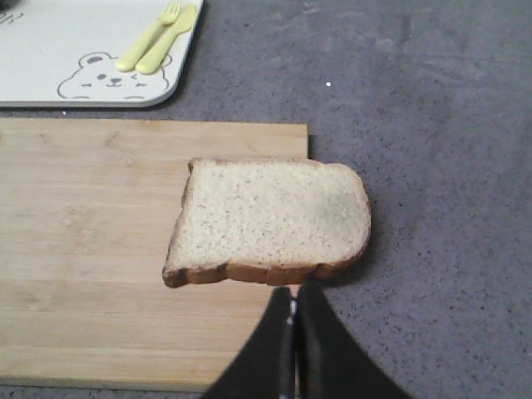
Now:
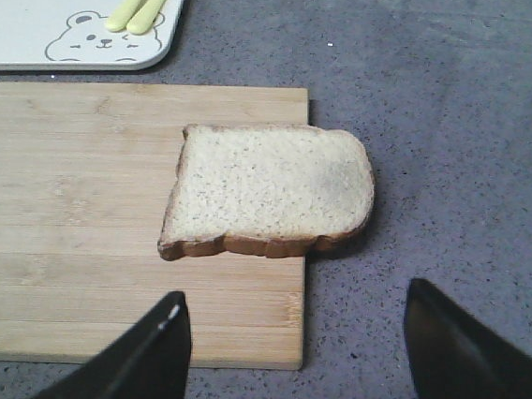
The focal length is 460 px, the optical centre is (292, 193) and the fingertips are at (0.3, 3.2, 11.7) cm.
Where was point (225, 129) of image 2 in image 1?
[228, 163]
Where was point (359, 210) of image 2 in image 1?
[356, 239]
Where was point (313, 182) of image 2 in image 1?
[312, 212]
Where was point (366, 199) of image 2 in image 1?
[363, 228]
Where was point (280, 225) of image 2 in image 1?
[280, 253]
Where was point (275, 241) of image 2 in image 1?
[276, 268]
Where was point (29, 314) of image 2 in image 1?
[36, 339]
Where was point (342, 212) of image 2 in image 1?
[340, 241]
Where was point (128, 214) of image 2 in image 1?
[134, 242]
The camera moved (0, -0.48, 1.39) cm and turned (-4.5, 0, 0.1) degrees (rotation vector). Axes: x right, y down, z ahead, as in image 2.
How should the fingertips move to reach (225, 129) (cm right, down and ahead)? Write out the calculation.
Match in image 1: (228, 163)
Lens distortion: small
Corrected for the turn = (228, 163) rotated by (4.5, 0, -0.1) degrees = (227, 127)
Disparity in x = 227 - 225 = 2 px, too small to triangulate
Depth by eye ~ 34.7 cm
Right of the camera = (x - centre x) * depth / focal length = (225 - 292) * 34.7 / 460 = -5.1 cm
Down from the camera = (y - centre y) * depth / focal length = (129 - 193) * 34.7 / 460 = -4.8 cm
From the fingertips = (right, down, depth) - fingertips = (-5.1, -4.8, 34.7) - (0.3, 3.2, 11.7) = (-5.4, -8.0, 23.0) cm
Would the fingertips close on that exact spot? no
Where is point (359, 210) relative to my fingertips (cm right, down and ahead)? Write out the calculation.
Match in image 1: (356, 239)
Lens distortion: small
Corrected for the turn = (356, 239) rotated by (4.5, 0, -0.1) degrees = (356, 203)
Disparity in y = 203 - 210 = -7 px, too small to triangulate
Depth by eye ~ 30.0 cm
Right of the camera = (x - centre x) * depth / focal length = (359 - 292) * 30.0 / 460 = 4.4 cm
Down from the camera = (y - centre y) * depth / focal length = (210 - 193) * 30.0 / 460 = 1.1 cm
From the fingertips = (right, down, depth) - fingertips = (4.4, 1.1, 30.0) - (0.3, 3.2, 11.7) = (4.1, -2.1, 18.3) cm
Would the fingertips close on that exact spot? no
